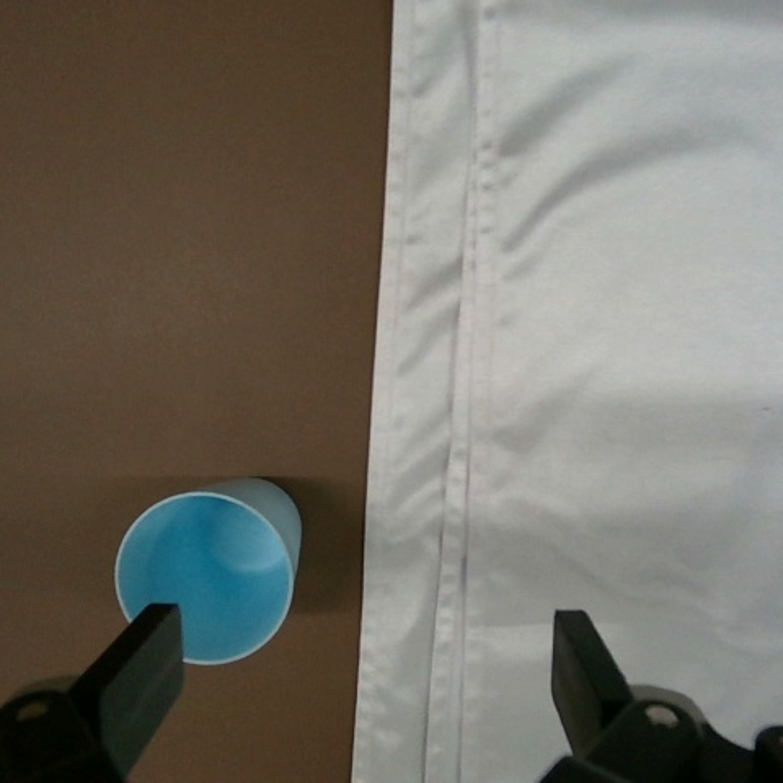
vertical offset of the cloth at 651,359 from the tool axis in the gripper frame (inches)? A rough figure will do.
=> up by 3 in
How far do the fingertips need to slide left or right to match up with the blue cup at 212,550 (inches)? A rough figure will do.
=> left by 4 in
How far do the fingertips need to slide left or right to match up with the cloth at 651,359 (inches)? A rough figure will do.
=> right by 6 in
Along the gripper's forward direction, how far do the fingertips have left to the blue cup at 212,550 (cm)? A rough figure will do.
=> 18 cm
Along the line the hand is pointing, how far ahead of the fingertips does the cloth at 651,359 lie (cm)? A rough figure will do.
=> 18 cm
